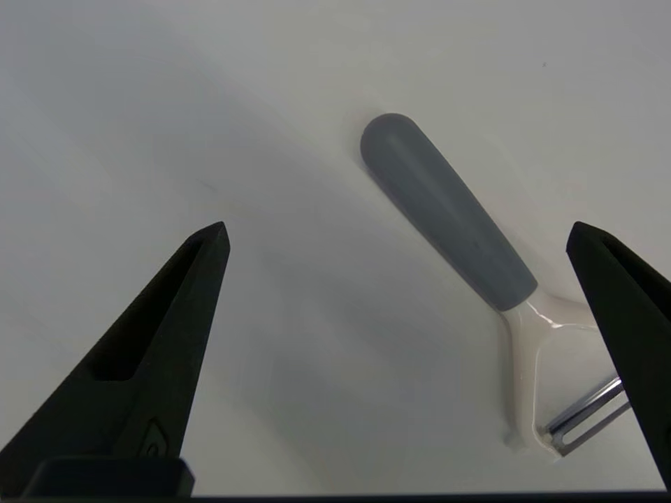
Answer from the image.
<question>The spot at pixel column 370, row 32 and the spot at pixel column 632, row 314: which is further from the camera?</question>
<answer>The spot at pixel column 370, row 32</answer>
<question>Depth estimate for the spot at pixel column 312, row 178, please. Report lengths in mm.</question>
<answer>190 millimetres</answer>
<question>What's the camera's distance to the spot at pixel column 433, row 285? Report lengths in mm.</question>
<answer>181 millimetres</answer>
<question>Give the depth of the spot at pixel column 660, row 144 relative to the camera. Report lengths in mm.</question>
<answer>168 millimetres</answer>
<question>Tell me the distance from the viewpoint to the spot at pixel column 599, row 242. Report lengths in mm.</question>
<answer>101 millimetres</answer>
